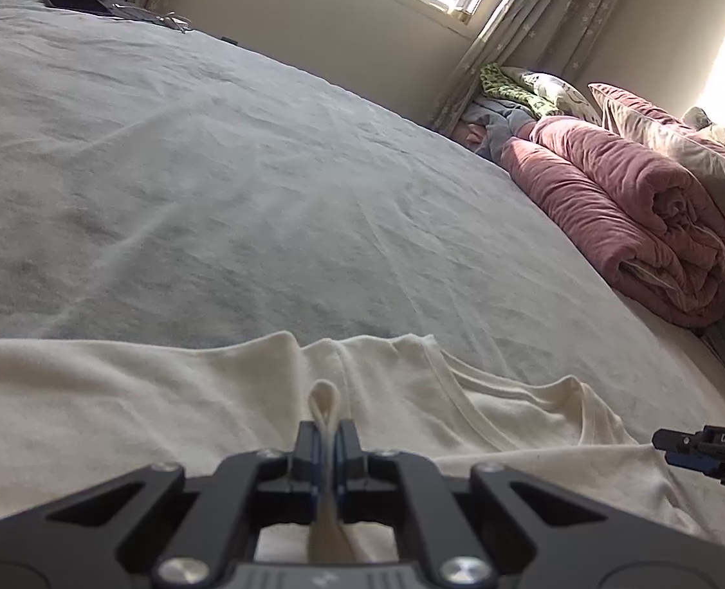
(1) How far back from the lens is the point at 135,247? Reply in plain English.
Solution: About 242 mm from the camera.
(2) Distance of the point at 276,31 from the lens? Reply in plain English.
Solution: I'd say 2042 mm.
(3) depth of the point at 417,156 relative to the point at 363,499, how much more
Reply in plain English.
Solution: That's about 772 mm.
(4) Along the viewing direction, how far away is the point at 470,221? Reply in plain English.
Solution: 674 mm, roughly.
(5) Where along the depth axis is the point at 613,291, counting from the camera? Reply in plain English.
Solution: I'd estimate 857 mm.
(6) What is the depth value of the point at 350,139? Reply in plain English.
Solution: I'd estimate 730 mm.
